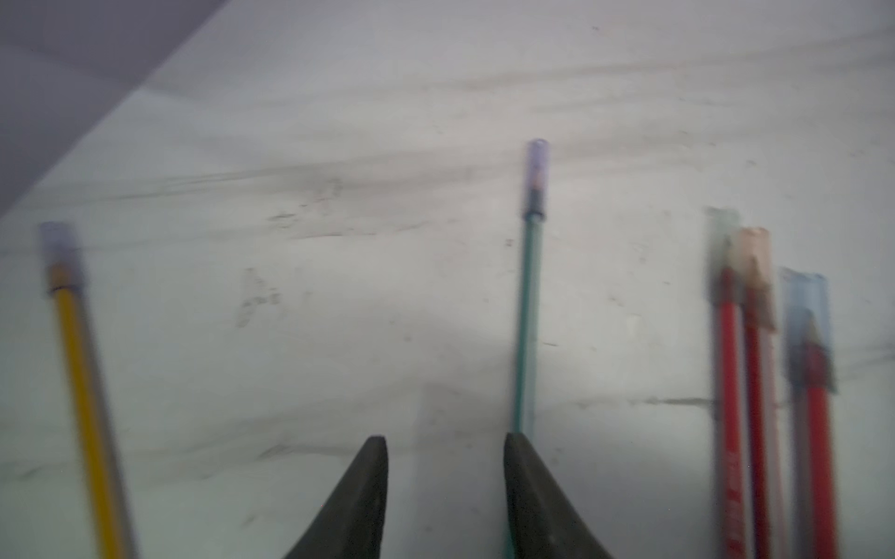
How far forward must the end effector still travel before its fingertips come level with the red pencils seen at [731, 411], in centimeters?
About 2.4 centimeters
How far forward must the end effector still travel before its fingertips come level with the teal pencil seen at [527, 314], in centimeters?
About 5.8 centimeters
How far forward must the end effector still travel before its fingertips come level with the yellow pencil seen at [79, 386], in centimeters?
About 4.1 centimeters
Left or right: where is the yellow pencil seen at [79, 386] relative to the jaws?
Left
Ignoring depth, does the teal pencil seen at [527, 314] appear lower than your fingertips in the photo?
No
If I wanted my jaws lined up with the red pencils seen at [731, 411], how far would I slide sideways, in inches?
4.4 inches to the right
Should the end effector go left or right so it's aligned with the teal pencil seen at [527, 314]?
Right
